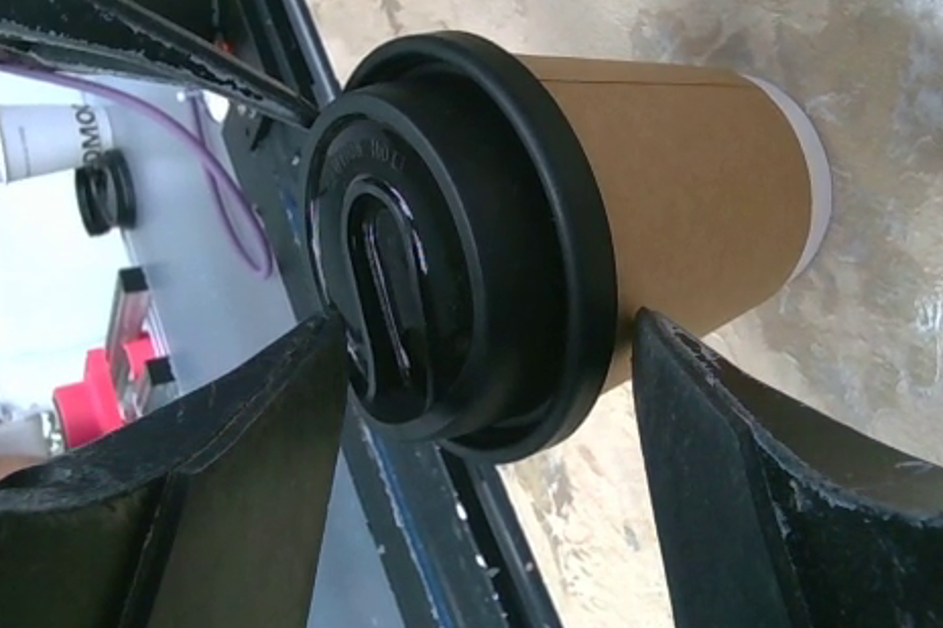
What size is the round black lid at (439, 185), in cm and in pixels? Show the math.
Physical size ≈ 8.4 cm
Endpoints: (388, 43), (534, 450)
Size in the image = sqrt((534 - 388)^2 + (450 - 43)^2) = 432 px
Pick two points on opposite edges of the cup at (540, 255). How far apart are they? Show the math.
Physical size ≈ 11.0 cm
Endpoints: (308, 223), (777, 289)
Size in the image = sqrt((777 - 308)^2 + (289 - 223)^2) = 474 px
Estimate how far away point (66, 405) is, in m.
1.05
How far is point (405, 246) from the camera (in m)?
0.15
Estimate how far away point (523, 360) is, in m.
0.14
